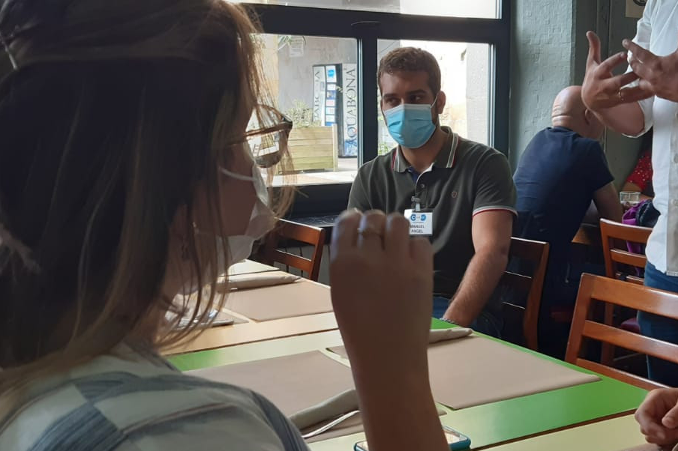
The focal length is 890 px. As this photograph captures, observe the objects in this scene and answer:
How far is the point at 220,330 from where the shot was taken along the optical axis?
2004mm

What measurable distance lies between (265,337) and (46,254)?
4.42 ft

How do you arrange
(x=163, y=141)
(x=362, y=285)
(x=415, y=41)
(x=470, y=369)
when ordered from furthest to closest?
(x=415, y=41) > (x=470, y=369) > (x=362, y=285) > (x=163, y=141)

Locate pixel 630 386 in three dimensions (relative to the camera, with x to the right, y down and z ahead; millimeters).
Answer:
(516, 287, 1550)

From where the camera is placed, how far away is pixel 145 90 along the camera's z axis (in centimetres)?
63

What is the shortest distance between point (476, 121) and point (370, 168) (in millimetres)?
1737

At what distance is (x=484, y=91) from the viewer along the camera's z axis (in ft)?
15.2

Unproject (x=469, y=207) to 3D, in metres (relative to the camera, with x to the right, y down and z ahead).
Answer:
(0.43, -0.06, 2.87)

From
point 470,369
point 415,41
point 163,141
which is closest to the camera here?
point 163,141

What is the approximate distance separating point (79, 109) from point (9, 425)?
210 millimetres

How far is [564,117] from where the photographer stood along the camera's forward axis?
3413 mm

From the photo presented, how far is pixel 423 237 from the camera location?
823 millimetres

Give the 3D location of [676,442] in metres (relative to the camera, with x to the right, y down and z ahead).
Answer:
(0.47, 0.30, 1.20)

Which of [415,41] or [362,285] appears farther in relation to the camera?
[415,41]

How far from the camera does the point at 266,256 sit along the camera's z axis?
3.19 meters

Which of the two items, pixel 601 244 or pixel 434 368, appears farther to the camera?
pixel 601 244

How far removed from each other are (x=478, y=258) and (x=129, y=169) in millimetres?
2147

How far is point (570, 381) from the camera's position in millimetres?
1577

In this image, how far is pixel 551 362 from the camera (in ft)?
5.60

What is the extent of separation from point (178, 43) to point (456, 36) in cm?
396

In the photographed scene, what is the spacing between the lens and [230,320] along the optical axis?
82.1 inches

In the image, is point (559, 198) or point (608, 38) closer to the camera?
point (559, 198)

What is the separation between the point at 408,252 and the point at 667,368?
137 cm
